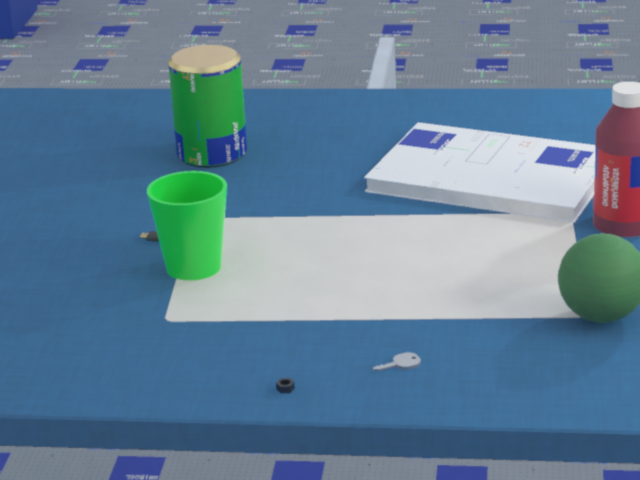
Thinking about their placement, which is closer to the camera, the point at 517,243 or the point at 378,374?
the point at 378,374

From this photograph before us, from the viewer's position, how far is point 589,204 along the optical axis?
1.609 meters

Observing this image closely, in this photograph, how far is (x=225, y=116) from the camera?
1703mm

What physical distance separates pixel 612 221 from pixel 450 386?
30.2cm

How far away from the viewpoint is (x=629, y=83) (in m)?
1.518

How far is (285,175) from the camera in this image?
1.701 metres

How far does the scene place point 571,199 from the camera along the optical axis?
5.197 feet

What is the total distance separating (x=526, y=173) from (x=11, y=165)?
0.538 meters

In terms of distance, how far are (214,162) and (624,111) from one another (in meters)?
0.440

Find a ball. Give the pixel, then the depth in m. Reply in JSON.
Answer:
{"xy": [600, 278], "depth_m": 1.360}

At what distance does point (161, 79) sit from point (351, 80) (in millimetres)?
497

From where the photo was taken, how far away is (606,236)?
138.4 cm

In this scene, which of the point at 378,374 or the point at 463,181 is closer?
the point at 378,374

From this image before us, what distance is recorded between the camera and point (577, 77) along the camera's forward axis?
4.228 metres

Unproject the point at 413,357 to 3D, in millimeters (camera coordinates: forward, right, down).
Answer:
(1365, 76, 96)

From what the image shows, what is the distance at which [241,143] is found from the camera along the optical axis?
173.2cm

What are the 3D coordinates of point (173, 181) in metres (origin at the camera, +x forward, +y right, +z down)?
(1.520, -0.133, -0.053)

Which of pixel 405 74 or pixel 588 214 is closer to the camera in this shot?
pixel 588 214

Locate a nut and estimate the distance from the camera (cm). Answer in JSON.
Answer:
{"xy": [285, 385], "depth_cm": 132.6}
